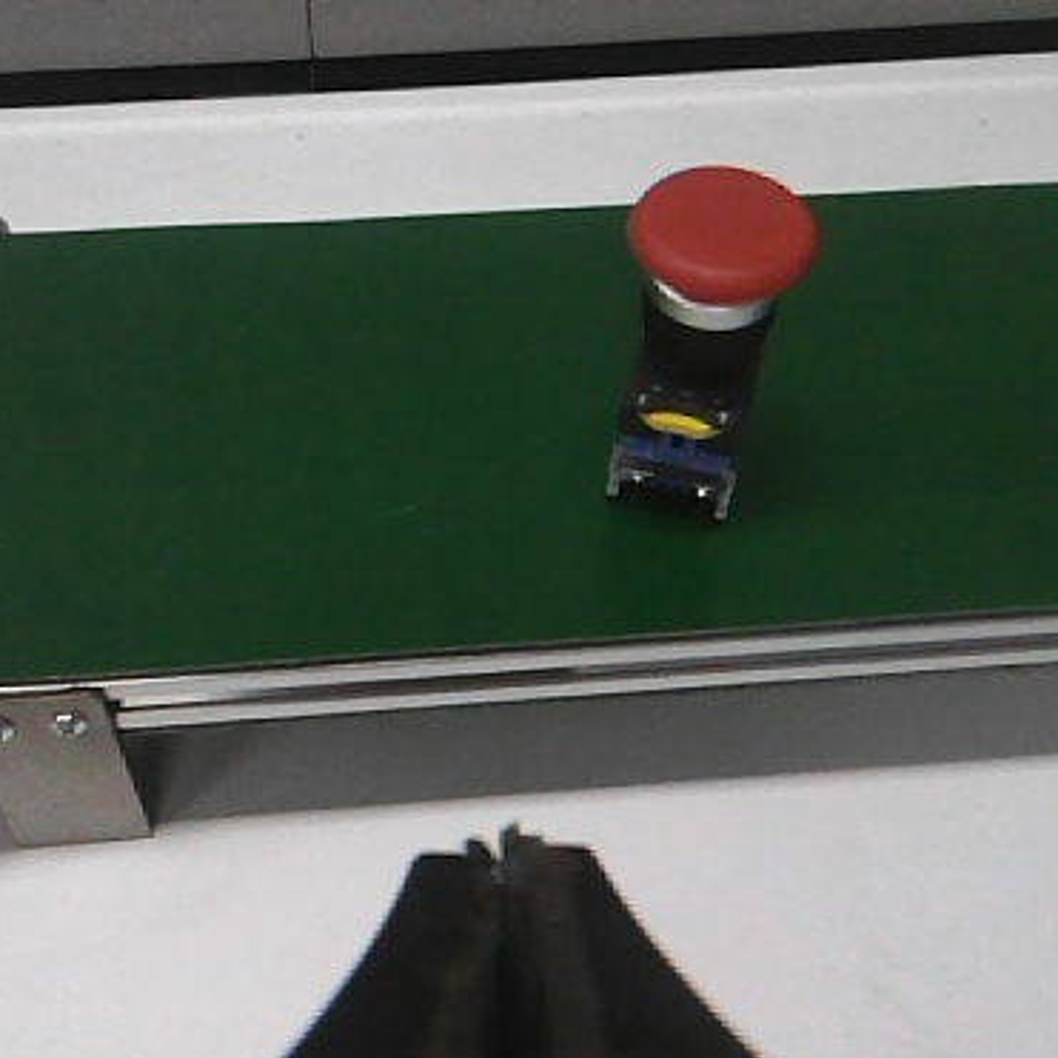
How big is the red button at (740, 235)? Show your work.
Actual span ≈ 3.8 cm
Edges: (631, 235), (819, 235)
Span in the image = 819 - 631 = 188 px
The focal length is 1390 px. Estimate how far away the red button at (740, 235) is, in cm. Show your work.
Depth = focal length · actual span / span in the image = 1390 · 3.8 / 188 = 28.1 cm
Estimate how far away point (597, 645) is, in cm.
31.7
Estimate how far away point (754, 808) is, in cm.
37.3
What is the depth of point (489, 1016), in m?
0.09
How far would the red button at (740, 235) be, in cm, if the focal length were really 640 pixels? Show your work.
Depth = focal length · actual span / span in the image = 640 · 3.8 / 188 = 12.9 cm
